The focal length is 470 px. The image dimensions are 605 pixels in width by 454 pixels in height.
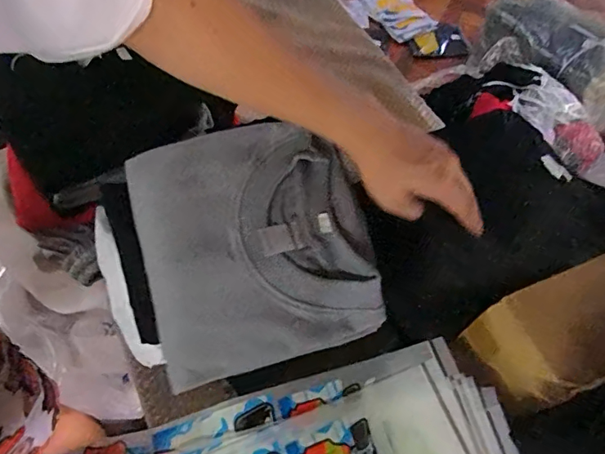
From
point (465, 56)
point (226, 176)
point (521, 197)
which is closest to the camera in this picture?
point (226, 176)

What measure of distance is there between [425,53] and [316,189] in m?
1.817

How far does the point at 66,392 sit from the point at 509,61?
1555 millimetres

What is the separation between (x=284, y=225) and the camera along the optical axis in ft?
1.332

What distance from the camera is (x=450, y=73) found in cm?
149.1

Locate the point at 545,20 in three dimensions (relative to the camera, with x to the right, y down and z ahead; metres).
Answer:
(0.824, -0.700, 1.589)

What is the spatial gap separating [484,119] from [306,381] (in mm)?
407

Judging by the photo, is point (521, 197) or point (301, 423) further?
point (521, 197)

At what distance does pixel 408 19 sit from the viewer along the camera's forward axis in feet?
6.691

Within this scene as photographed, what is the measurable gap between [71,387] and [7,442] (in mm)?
177

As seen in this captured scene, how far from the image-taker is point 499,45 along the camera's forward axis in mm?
1541

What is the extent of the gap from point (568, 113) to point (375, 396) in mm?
1251

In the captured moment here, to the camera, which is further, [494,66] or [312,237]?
[494,66]

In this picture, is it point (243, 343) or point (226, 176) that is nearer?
point (243, 343)

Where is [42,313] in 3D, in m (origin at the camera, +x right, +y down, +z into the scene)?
(-0.495, 0.164, 0.894)

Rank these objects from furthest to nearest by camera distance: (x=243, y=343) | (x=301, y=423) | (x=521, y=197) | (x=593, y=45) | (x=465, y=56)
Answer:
(x=465, y=56), (x=593, y=45), (x=521, y=197), (x=301, y=423), (x=243, y=343)

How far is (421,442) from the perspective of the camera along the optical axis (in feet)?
1.571

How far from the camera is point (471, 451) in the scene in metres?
0.459

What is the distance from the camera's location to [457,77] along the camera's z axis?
1.515 metres

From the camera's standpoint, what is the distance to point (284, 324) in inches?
15.39

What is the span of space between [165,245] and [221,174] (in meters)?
0.080

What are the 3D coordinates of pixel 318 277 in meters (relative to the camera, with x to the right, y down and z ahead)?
(0.014, 0.043, 0.402)

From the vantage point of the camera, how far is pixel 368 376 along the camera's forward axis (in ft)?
1.708
